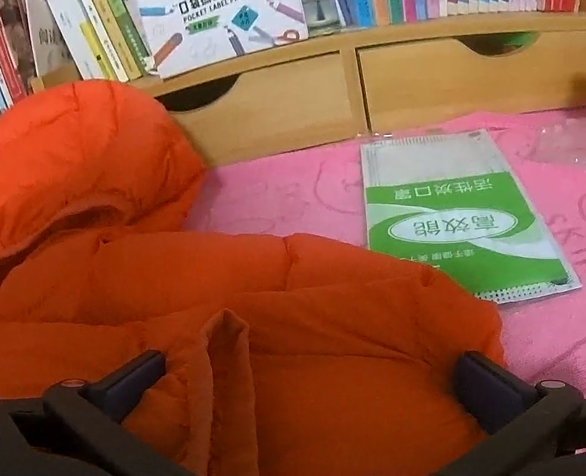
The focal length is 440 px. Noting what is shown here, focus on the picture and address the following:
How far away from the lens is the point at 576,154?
0.842 feet

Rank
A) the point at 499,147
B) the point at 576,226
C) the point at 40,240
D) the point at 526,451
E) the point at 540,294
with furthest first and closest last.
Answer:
1. the point at 499,147
2. the point at 40,240
3. the point at 576,226
4. the point at 540,294
5. the point at 526,451

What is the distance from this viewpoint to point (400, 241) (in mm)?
219

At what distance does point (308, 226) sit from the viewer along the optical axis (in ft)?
0.845

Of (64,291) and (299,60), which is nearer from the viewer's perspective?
(64,291)

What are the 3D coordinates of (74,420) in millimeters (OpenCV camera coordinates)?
(-43, 35, 74)

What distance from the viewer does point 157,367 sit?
122 mm

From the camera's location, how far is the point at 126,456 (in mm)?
64

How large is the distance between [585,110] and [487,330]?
0.942ft

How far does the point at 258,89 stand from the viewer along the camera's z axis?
317mm

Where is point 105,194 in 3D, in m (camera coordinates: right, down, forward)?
(-0.100, -0.024, 0.223)

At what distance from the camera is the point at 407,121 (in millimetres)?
328

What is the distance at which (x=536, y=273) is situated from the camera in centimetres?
18.1

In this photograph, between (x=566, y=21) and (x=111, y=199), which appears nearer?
(x=111, y=199)

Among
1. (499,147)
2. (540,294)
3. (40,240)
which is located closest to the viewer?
(540,294)

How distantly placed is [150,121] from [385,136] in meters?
0.171

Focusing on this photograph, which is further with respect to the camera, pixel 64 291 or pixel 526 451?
pixel 64 291

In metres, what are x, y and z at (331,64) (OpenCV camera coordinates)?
(0.027, -0.128, 0.310)

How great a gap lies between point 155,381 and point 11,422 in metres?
0.055

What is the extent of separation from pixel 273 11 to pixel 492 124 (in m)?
0.183

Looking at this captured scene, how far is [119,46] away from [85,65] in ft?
0.129

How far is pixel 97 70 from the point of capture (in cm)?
36.5
